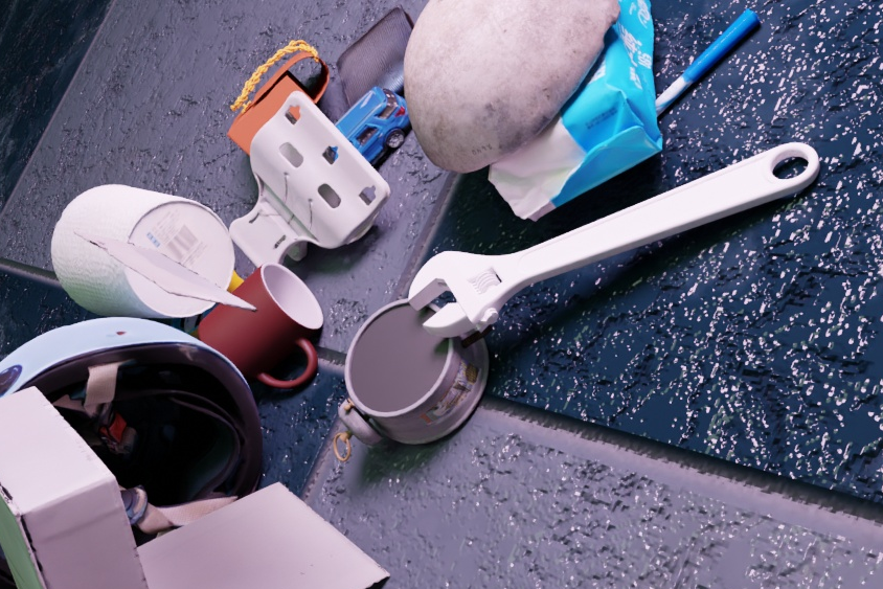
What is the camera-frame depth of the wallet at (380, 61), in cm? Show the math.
Edge pixels: (398, 6), (398, 93)
Actual size across the view ≈ 8.4 cm
Apparent size = 93 - 6 = 87 px
Focal length ≈ 960 px
Distance = focal length · actual size / apparent size = 960 · 8.4 / 87 = 92.7 cm
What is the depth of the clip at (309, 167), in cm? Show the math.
Edge pixels: (240, 249), (351, 143)
Actual size across the view ≈ 13.6 cm
Apparent size = √((351 - 240)² + (249 - 143)²) = 153 px
Distance = focal length · actual size / apparent size = 960 · 13.6 / 153 = 85.3 cm
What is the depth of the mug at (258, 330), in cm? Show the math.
Edge pixels: (233, 291), (315, 374)
Actual size across the view ≈ 10.1 cm
Apparent size = √((315 - 233)² + (374 - 291)²) = 117 px
Distance = focal length · actual size / apparent size = 960 · 10.1 / 117 = 82.9 cm
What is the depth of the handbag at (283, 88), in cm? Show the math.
Edge pixels: (227, 136), (326, 63)
Actual size across the view ≈ 11.9 cm
Apparent size = √((326 - 227)² + (136 - 63)²) = 123 px
Distance = focal length · actual size / apparent size = 960 · 11.9 / 123 = 92.9 cm
